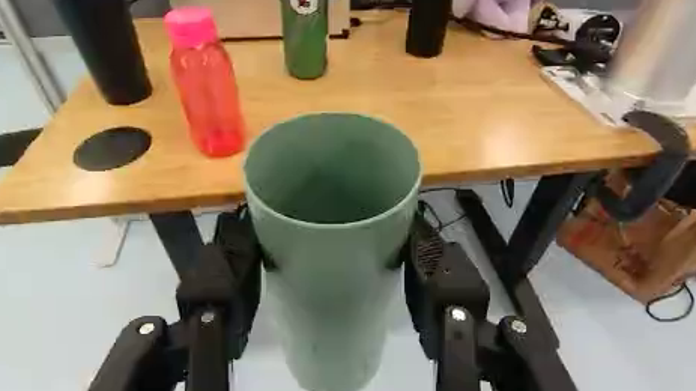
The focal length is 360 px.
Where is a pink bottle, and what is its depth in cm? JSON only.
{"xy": [209, 92], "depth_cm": 39.5}
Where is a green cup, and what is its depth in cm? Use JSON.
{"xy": [329, 306], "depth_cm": 15.7}
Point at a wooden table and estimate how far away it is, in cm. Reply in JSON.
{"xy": [472, 119], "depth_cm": 52.9}
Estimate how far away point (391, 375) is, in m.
0.879
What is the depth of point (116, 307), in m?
1.016
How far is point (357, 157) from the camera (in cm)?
18.7
